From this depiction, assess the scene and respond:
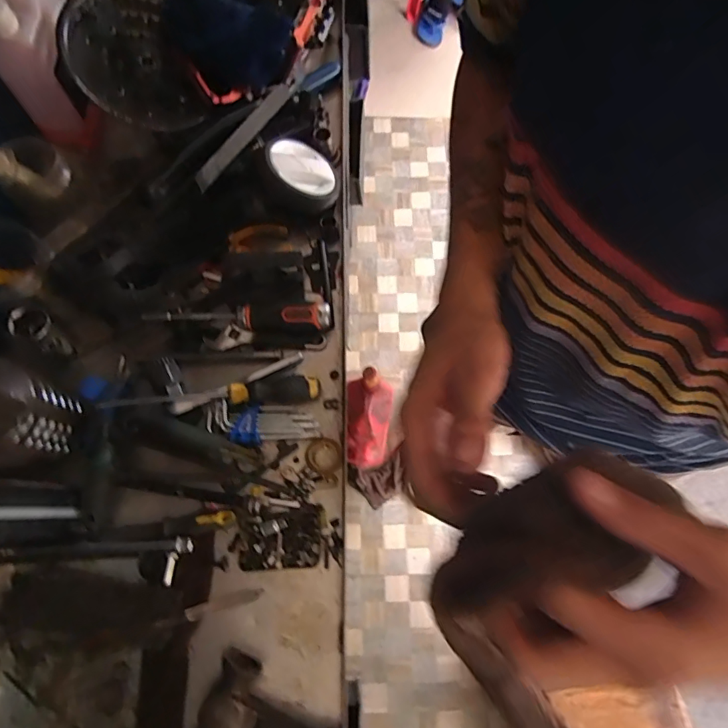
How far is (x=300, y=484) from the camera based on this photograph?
1.721 feet

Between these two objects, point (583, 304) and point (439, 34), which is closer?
point (583, 304)

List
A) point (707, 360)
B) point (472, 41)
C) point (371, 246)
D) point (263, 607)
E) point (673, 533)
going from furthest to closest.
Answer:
point (371, 246), point (263, 607), point (472, 41), point (707, 360), point (673, 533)

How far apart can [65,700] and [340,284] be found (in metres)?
0.54

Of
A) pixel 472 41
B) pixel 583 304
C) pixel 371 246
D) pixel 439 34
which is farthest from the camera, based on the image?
pixel 439 34

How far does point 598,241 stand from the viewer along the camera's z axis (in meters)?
0.26

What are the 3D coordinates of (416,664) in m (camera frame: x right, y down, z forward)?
(0.147, 0.844, 1.296)

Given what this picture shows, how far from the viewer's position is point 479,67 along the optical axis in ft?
1.19

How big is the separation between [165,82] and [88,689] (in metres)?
0.68

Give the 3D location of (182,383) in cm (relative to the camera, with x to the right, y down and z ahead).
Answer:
(-21.3, 2.3, 54.2)

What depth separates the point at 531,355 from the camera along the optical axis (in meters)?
0.45

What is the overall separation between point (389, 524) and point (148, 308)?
3.362 ft

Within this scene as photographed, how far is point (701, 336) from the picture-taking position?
0.839 feet

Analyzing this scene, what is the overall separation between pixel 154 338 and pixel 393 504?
987mm

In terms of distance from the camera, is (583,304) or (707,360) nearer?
(707,360)

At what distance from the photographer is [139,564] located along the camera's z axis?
503 mm

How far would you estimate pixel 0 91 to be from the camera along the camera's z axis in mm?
528

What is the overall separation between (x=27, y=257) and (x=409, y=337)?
3.743 feet

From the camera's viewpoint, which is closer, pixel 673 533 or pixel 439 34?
pixel 673 533

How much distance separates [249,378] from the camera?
0.55 metres

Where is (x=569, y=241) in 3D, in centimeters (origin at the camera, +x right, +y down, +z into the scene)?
(12.4, -7.4, 27.9)

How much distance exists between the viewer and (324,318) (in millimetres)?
559

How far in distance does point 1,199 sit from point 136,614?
1.618 feet
